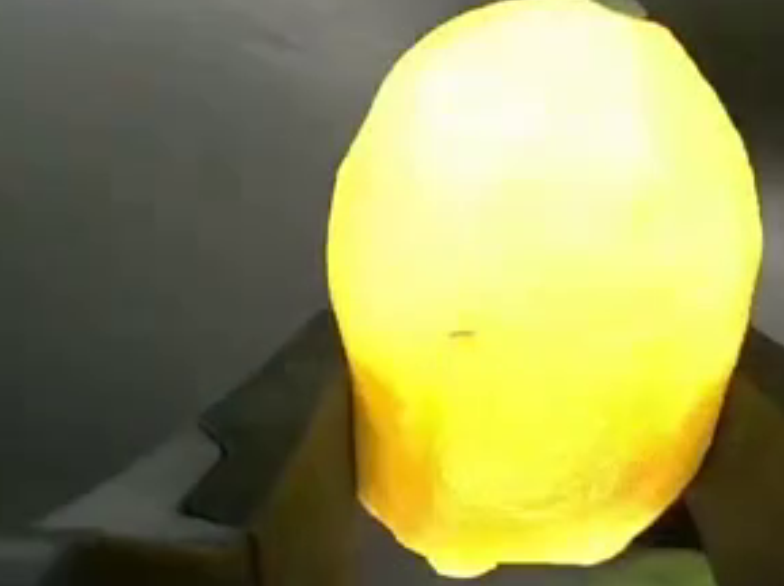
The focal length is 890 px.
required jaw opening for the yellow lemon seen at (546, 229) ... 4.5 cm
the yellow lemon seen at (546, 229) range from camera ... 8.4 cm
